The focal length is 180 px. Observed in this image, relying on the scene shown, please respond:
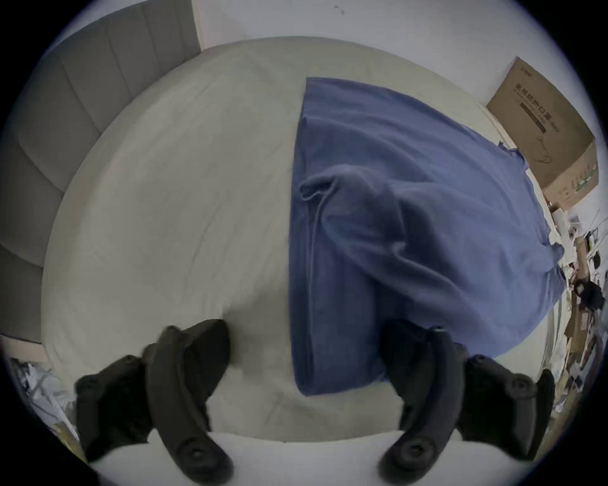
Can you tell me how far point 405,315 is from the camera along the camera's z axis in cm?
9.3

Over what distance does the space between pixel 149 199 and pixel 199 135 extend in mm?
76

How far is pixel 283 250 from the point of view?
3.92 inches

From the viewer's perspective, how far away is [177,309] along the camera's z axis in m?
0.086

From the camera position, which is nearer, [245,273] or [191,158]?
[245,273]

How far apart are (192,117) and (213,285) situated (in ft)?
0.620

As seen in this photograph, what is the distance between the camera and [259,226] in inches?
4.12

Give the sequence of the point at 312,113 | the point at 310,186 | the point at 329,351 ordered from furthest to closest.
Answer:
1. the point at 312,113
2. the point at 310,186
3. the point at 329,351

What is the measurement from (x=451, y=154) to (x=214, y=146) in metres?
0.243

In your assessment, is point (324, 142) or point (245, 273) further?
point (324, 142)

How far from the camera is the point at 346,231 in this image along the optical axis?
104 millimetres

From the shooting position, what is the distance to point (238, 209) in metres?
0.108

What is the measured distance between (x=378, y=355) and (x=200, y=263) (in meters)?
0.119

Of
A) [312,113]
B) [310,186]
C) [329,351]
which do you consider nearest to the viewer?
[329,351]

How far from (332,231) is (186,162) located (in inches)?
5.14

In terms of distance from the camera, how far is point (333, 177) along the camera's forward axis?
0.356 feet

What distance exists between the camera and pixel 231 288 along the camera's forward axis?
0.093 metres

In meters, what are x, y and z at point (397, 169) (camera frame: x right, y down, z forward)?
(0.074, -0.060, 0.123)

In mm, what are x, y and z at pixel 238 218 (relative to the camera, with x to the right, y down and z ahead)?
(-40, -16, 106)

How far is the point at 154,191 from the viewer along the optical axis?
0.362 ft

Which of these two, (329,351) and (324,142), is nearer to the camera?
(329,351)

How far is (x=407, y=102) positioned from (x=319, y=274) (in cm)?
24.9

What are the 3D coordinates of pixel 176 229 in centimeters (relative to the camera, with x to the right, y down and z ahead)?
(-8.5, -0.9, 10.1)
